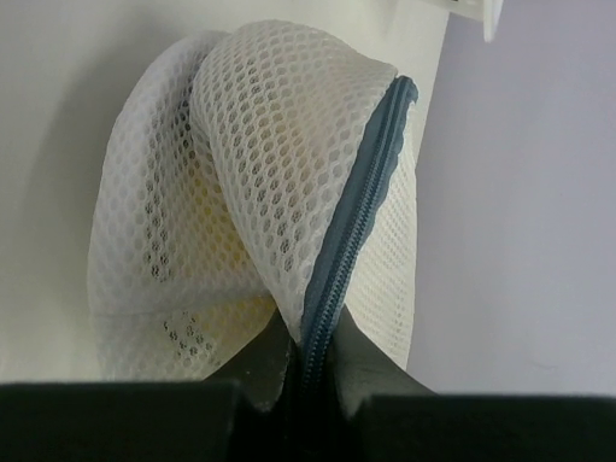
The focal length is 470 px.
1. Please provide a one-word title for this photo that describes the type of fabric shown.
Mesh
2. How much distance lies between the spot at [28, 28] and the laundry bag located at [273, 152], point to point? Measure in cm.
9.7 cm.
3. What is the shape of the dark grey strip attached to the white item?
The dark grey strip is a long, narrow, slightly curved band.
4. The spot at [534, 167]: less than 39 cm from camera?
No.
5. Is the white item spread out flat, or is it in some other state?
The white item is bunched up and folded rather than spread out flat.
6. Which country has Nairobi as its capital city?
Kenya
